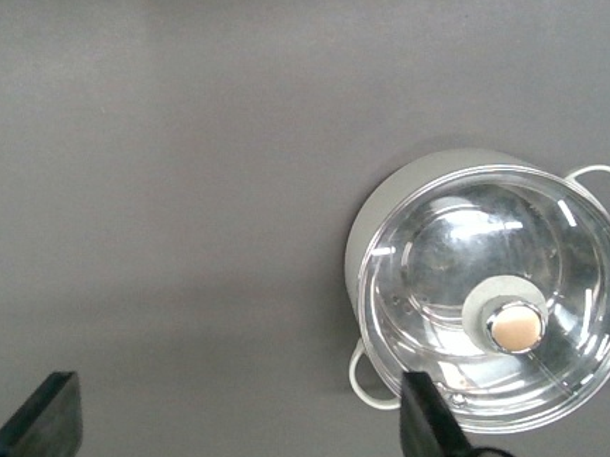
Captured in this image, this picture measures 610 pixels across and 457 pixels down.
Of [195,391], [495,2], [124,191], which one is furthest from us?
[195,391]

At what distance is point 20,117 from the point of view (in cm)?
59.5

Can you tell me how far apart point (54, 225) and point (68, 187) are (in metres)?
0.050

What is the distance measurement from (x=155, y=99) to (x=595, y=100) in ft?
1.555

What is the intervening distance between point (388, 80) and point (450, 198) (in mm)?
143

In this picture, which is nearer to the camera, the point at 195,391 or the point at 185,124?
the point at 185,124

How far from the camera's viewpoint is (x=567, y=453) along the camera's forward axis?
0.683 meters

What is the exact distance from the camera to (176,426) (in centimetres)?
67.9

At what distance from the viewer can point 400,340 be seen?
55.0cm

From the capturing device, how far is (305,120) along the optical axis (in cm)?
59.6

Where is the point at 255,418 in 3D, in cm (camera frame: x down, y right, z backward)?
(23.2, -6.1, -67.6)

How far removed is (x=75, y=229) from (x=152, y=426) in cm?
26.4

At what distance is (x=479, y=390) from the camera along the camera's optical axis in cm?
52.6

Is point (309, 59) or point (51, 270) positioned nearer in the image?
point (309, 59)

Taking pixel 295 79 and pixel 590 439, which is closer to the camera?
pixel 295 79

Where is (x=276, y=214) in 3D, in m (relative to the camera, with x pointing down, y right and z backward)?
(-0.016, -0.033, -0.619)

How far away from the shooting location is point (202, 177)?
0.610 metres

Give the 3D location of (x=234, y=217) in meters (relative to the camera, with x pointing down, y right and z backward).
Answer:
(-0.013, -0.081, -0.620)

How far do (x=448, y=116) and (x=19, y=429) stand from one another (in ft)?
1.805

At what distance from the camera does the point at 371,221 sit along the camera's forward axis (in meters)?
0.534

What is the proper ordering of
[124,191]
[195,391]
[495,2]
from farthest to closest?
[195,391] → [124,191] → [495,2]

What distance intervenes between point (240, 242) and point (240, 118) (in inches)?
5.55

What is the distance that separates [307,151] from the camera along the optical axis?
60.4 centimetres
